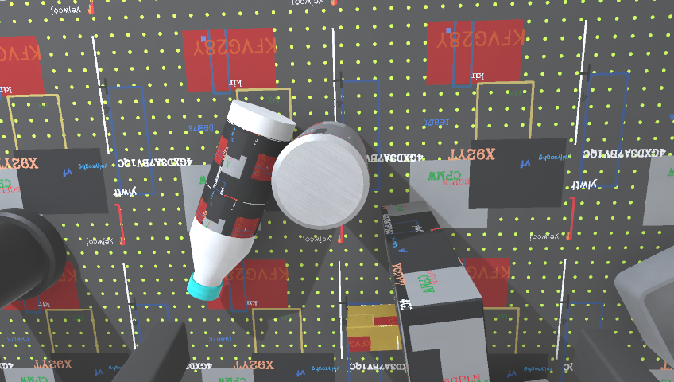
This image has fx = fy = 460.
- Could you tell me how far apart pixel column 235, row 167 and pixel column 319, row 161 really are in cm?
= 10
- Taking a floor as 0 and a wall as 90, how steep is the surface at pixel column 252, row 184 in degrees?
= 29
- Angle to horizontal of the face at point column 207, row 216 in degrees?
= 27
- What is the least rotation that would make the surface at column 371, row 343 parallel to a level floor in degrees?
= 0
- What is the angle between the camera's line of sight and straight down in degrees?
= 13
